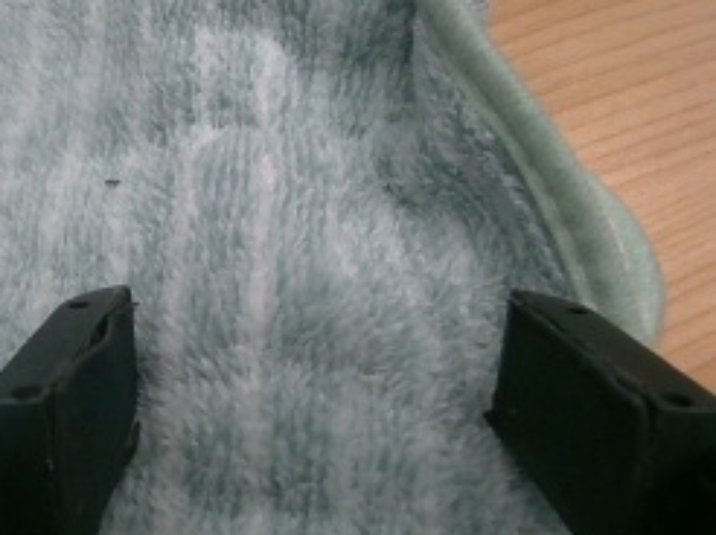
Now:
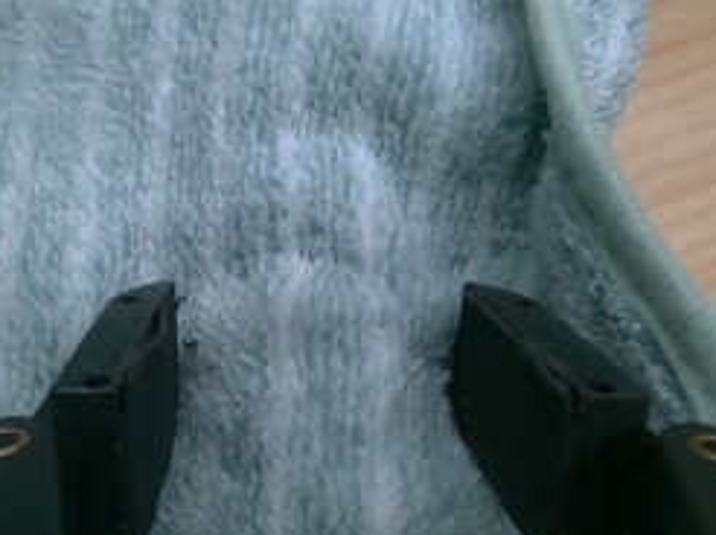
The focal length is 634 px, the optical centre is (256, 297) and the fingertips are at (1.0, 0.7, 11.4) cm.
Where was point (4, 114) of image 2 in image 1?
out of view
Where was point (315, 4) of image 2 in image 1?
out of view
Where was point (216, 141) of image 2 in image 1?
[143, 35]
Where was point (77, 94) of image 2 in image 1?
[25, 5]
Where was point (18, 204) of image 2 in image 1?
out of view
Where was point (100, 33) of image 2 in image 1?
out of view
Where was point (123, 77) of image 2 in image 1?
out of view
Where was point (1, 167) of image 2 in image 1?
out of view
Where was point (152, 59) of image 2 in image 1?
out of view
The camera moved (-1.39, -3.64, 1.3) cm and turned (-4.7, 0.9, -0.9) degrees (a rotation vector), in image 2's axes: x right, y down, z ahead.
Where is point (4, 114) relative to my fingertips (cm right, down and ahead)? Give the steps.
Match in image 1: out of view, so can't triangulate
Depth by eye ~ 12.8 cm
Right of the camera = (x - centre x) * depth / focal length = (4 - 256) * 12.8 / 634 = -5.1 cm
Down from the camera = (y - centre y) * depth / focal length = (114 - 297) * 12.8 / 634 = -3.7 cm
Offset = (right, down, depth) - fingertips = (-5.1, -3.7, 12.8) - (1.0, 0.7, 11.4) = (-6.1, -4.4, 1.4) cm
Is that point where the fingertips would close? no
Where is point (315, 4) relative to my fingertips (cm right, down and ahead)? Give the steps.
Match in image 1: out of view, so can't triangulate
Depth by eye ~ 11.9 cm
Right of the camera = (x - centre x) * depth / focal length = (315 - 256) * 11.9 / 634 = 1.1 cm
Down from the camera = (y - centre y) * depth / focal length = (4 - 297) * 11.9 / 634 = -5.5 cm
Offset = (right, down, depth) - fingertips = (1.1, -5.5, 11.9) - (1.0, 0.7, 11.4) = (0.1, -6.2, 0.5) cm
Is that point where the fingertips would close? no
